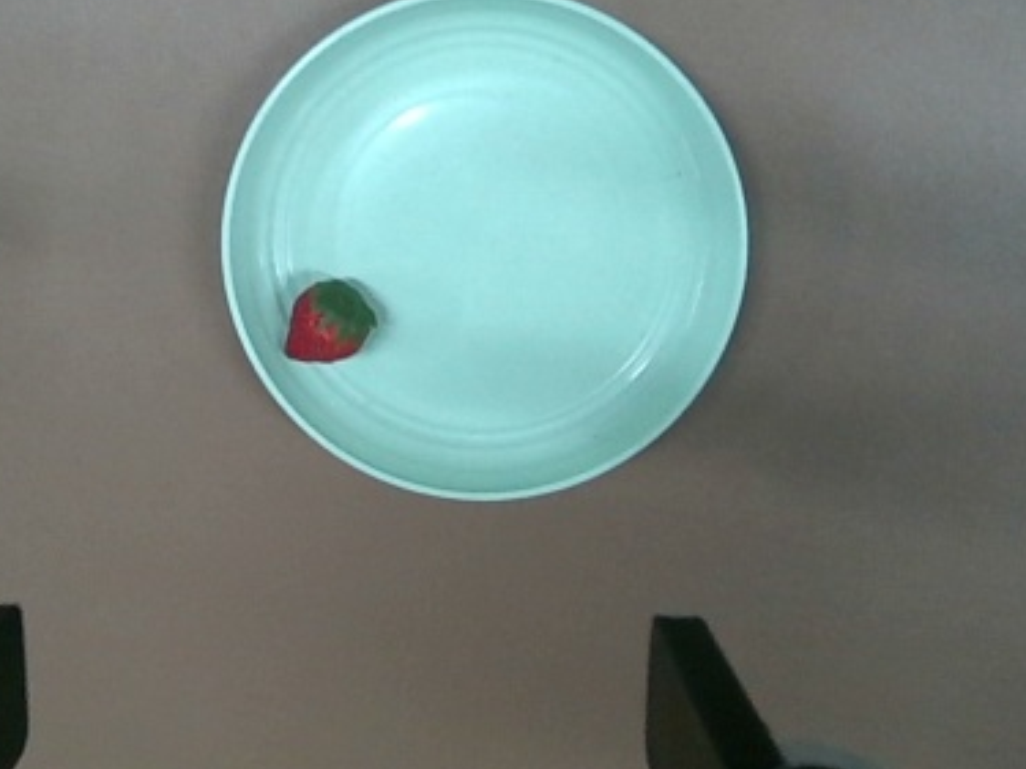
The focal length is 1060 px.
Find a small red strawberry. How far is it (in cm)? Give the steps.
Pixel: (332, 324)
Edges: (291, 320), (376, 320)
Size in the image = 376 − 291 = 85 px
Actual size ≈ 3.3 cm
Depth = focal length × actual size / size in the image = 1060 × 3.3 / 85 = 41.2 cm
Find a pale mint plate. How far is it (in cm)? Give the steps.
Pixel: (485, 154)
Edges: (222, 243), (745, 243)
Size in the image = 745 − 222 = 523 px
Actual size ≈ 19.8 cm
Depth = focal length × actual size / size in the image = 1060 × 19.8 / 523 = 40.1 cm
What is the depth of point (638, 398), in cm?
41.8
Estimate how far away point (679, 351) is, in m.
0.411
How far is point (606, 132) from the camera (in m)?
0.404
